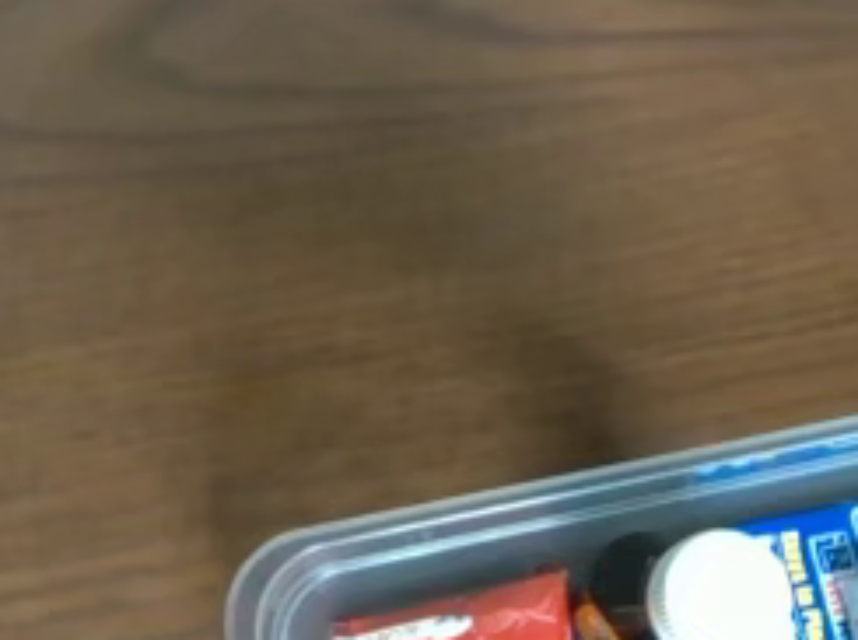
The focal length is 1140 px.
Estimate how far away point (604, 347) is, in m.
0.394
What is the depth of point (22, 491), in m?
0.361
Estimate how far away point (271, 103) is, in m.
0.418
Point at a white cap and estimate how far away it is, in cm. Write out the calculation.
Position in the image: (719, 589)
Edges: (651, 624), (791, 577)
Apparent span = √((791 − 651)² + (624 − 577)²) = 148 px
True span ≈ 3.3 cm
Depth = focal length × true span ÷ apparent span = 1140 × 3.3 ÷ 148 = 25.4 cm
